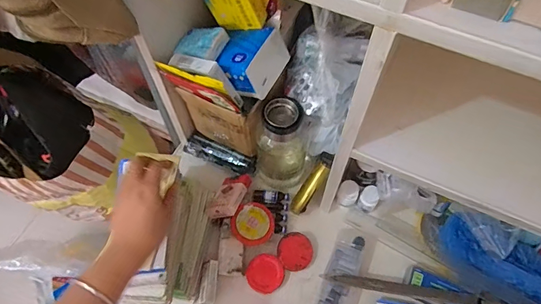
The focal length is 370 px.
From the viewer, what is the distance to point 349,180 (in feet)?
2.15

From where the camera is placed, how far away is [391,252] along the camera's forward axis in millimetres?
649

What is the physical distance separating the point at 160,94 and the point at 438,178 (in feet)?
1.53

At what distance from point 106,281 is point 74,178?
267 mm

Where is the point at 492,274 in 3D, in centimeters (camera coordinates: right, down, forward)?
(35.5, 19.5, 59.1)

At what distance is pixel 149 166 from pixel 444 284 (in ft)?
1.59

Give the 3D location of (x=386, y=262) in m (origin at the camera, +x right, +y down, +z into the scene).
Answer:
(0.199, 0.190, 0.640)

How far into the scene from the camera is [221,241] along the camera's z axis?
638mm

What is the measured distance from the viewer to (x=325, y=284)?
1.992 ft

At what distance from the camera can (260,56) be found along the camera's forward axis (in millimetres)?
531

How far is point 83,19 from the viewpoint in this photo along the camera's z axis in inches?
16.08

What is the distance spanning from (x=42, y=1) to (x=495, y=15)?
41.1 cm

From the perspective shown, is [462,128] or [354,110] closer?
[354,110]

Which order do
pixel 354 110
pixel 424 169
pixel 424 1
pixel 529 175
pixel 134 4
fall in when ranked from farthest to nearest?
pixel 424 169
pixel 529 175
pixel 134 4
pixel 354 110
pixel 424 1

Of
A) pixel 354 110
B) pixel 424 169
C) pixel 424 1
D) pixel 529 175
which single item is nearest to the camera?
pixel 424 1

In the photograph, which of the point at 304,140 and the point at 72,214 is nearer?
the point at 304,140

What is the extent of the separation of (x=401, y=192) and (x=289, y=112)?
0.22 meters

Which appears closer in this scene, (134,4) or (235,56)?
(134,4)

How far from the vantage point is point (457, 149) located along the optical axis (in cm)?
57.8

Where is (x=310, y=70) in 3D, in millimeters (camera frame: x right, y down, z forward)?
(61, -124, 564)

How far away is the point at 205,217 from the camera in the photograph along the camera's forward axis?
0.66 metres

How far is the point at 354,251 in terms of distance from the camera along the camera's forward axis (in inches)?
24.83

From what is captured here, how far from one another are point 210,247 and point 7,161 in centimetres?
37.0
